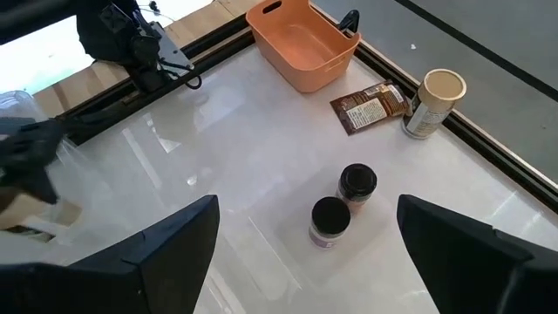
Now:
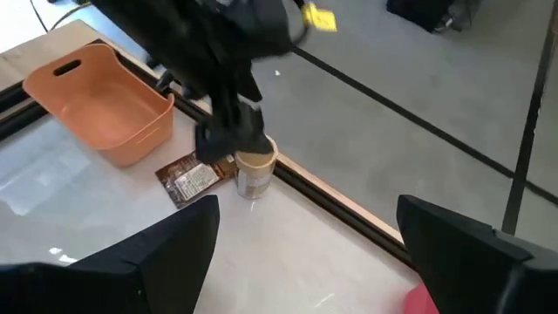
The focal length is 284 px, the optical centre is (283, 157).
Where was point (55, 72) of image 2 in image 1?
[263, 10]
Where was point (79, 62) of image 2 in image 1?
[280, 3]
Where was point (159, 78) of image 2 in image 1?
[338, 23]
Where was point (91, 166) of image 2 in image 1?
[279, 90]
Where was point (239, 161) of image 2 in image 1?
[425, 90]
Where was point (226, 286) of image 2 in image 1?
[386, 206]
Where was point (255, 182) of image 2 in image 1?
[432, 118]
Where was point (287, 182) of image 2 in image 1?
[453, 131]
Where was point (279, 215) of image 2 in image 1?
[442, 158]
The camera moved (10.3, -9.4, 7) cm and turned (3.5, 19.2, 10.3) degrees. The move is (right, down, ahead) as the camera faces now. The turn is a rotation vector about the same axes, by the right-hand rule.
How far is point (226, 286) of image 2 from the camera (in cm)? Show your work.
Match in image 1: (386, 206)
Lens distortion: small
With the camera's turn undone = (386, 206) rotated by (-3.5, -19.2, -10.3) degrees = (296, 210)
Disparity in y = 210 - 286 = -76 px
Pixels from centre = 210 - 157 = 53 px
Depth = (focal length * move down - pixels from centre * move ahead) / disparity = (284 * (-9.4) - 53 * 7) / (-76) = (-2669.6 - 371) / (-76) = -3040.6 / (-76) = 40.0 cm
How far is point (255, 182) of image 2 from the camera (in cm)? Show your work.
Match in image 1: (432, 118)
Lens distortion: small
With the camera's turn undone = (432, 118) rotated by (-3.5, -19.2, -10.3) degrees = (319, 124)
Disparity in x = 319 - 255 = 64 px
Pixels from centre = 319 - 283 = 36 px
Depth = (focal length * move right - pixels from centre * move ahead) / disparity = (284 * 10.3 - 36 * 7) / 64 = (2925.2 - 252) / 64 = 2673.2 / 64 = 41.8 cm
